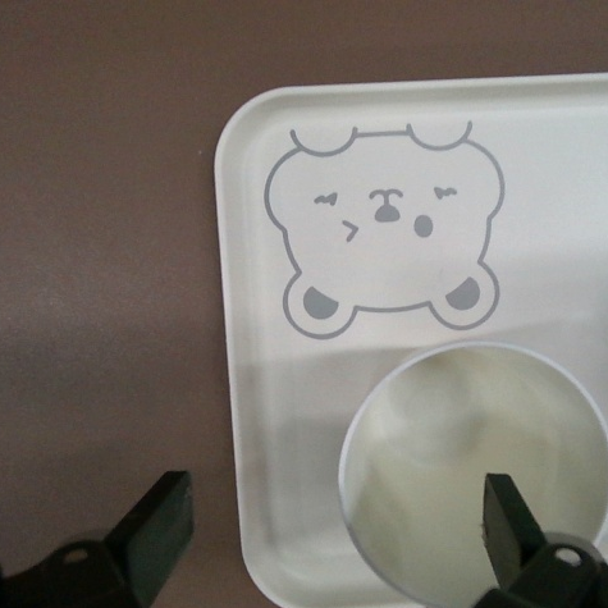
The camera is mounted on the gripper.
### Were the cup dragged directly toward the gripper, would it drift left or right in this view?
Left.

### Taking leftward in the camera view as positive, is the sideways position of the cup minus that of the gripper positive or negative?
Negative.

